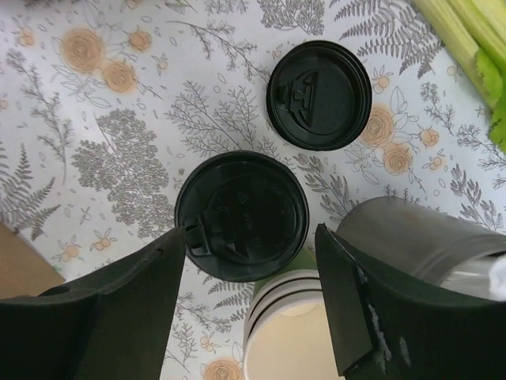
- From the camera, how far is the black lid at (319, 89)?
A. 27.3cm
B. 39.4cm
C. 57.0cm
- A
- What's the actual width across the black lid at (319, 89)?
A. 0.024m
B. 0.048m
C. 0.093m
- C
